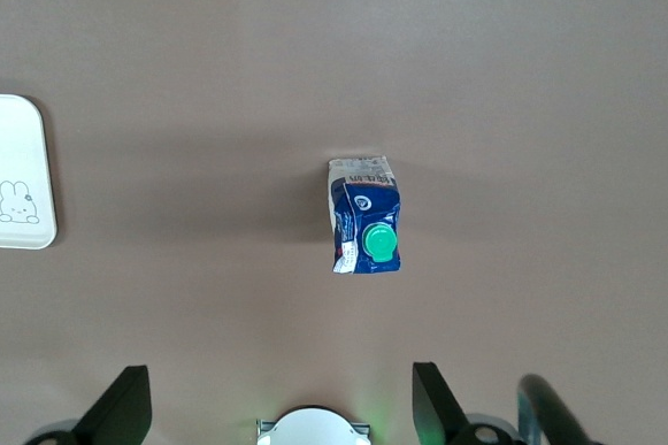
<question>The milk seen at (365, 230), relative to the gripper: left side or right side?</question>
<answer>Right.</answer>
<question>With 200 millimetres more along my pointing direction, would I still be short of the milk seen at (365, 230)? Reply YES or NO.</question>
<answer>YES.</answer>
